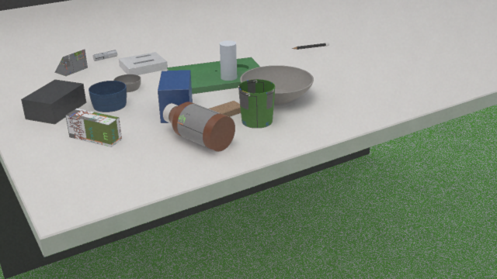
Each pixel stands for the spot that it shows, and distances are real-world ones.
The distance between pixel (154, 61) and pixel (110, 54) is 12.2cm.
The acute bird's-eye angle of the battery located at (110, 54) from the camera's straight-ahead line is 54°.
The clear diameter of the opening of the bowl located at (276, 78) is 12.4cm.
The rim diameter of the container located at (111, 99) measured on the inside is 6.2cm.
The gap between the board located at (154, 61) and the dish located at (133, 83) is 3.2cm.
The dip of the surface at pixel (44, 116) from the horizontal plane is 90°.
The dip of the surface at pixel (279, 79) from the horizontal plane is 42°.
